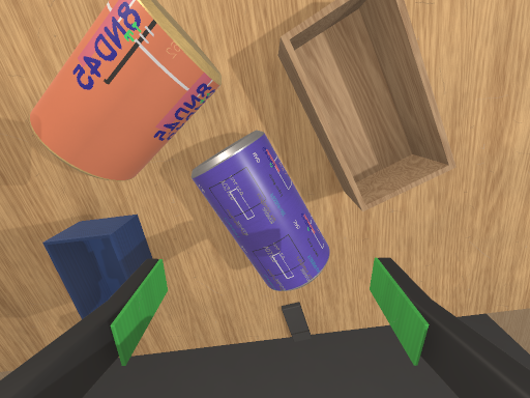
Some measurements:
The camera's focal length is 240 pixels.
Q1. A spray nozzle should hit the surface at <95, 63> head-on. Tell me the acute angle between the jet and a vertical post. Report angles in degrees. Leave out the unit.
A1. 15

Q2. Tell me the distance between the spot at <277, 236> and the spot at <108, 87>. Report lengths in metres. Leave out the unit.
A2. 0.139

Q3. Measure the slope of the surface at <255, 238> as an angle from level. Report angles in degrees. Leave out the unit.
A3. 17

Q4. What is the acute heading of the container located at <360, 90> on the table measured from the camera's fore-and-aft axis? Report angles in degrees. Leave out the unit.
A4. 33

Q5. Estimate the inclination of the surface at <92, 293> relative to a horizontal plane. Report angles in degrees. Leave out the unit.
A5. 90

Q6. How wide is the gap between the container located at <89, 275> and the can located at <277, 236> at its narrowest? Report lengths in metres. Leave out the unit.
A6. 0.087

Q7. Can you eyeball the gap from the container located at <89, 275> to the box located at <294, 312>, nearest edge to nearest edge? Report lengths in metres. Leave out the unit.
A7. 0.137

